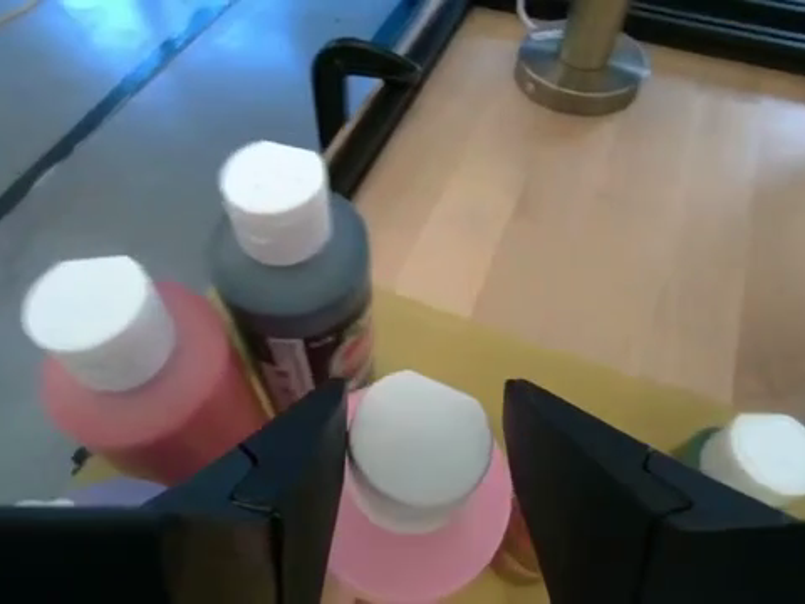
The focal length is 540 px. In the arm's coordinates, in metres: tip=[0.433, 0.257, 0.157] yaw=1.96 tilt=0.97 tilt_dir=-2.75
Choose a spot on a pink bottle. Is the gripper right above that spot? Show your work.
Pink bottle: pixel (418, 440)
Where the gripper would land: (403, 562)
Gap right in the image: about -0.003 m
Gap up in the image: about -0.015 m, after correcting for the viewing angle (in raw pixels, the point is above the landing spot)
Image right, in the arm's axes = (cos(yaw), sin(yaw)) = (cos(1.96), sin(1.96)) = (-0.379, 0.925)
Image up, in the arm's axes = (-sin(yaw), cos(yaw)) = (-0.925, -0.379)
Move = gap right * image right + gap up * image up = -0.003 * (-0.379, 0.925) + (-0.015) * (-0.925, -0.379) = (0.015, 0.003) m
Target = tip + move = (0.433, 0.257) + (0.015, 0.003) = (0.448, 0.260) m
Distance to move = sqrt(0.015^2 + 0.003^2) = 0.015 m
Lined up (within 0.02 m)? 0.015 < 0.02, so yes
